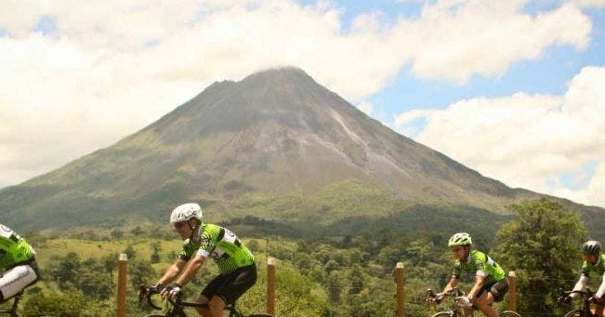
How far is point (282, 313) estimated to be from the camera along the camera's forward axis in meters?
40.0

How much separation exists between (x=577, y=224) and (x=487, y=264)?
52027 mm

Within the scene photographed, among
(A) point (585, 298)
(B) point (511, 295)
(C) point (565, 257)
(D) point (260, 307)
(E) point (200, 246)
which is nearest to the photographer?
(E) point (200, 246)

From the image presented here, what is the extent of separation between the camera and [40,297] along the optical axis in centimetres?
4707

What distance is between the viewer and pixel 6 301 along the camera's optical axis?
822 cm

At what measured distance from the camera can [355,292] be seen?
77259 mm

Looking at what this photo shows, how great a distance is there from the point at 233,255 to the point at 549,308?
149 ft

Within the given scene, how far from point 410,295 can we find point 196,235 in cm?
6560

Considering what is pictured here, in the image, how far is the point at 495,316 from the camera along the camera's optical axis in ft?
37.6

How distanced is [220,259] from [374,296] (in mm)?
62906

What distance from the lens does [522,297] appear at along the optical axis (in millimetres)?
52122

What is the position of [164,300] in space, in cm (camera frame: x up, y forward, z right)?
(-163, 816, -159)

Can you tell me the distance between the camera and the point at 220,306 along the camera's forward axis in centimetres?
849

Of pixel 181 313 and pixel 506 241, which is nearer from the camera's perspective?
pixel 181 313

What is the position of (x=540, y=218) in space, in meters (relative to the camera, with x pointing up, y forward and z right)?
(-5.12, 60.90, 20.06)

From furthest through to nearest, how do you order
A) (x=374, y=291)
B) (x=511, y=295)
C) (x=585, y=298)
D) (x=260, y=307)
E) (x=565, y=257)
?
(x=374, y=291) > (x=565, y=257) > (x=260, y=307) > (x=511, y=295) > (x=585, y=298)

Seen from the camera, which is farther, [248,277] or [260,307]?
[260,307]

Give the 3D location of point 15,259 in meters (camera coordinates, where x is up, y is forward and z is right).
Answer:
(-1.19, 8.35, -3.38)

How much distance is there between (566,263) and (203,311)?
5469 cm

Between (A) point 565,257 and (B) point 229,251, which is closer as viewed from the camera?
(B) point 229,251

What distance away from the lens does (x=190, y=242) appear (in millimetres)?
8629

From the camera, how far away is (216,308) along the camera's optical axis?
8469mm

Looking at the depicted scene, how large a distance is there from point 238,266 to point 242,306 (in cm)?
4435
